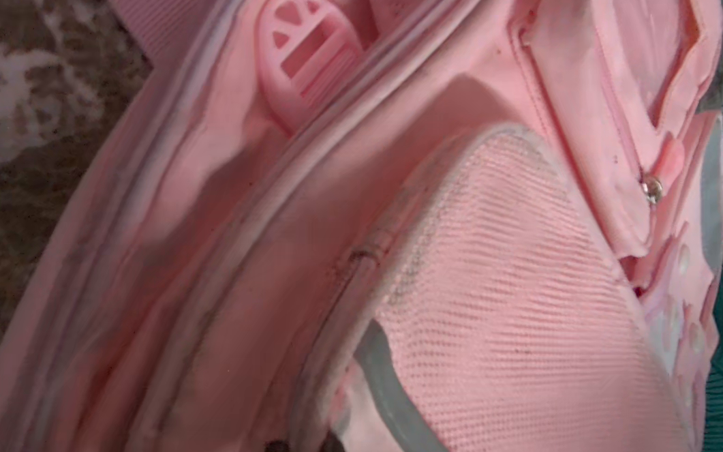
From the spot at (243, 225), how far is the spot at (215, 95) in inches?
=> 1.2 in
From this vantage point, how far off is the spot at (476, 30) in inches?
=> 5.2 in
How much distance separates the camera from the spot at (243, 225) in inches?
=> 3.9 in
